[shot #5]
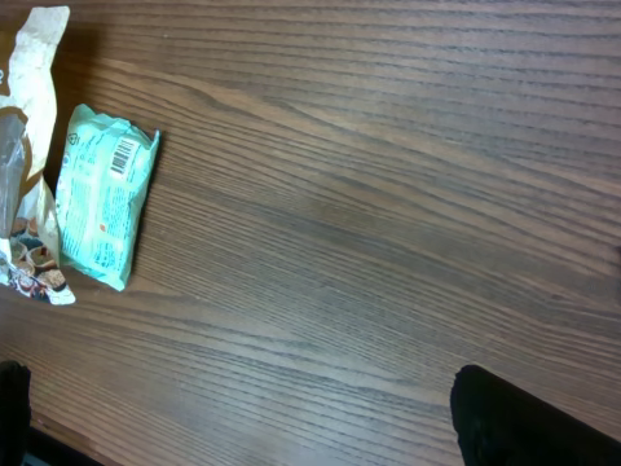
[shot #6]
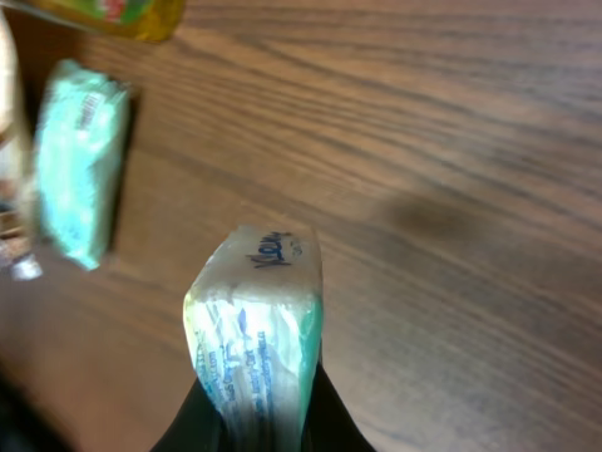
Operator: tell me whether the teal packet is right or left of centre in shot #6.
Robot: left
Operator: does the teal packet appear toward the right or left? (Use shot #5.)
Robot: left
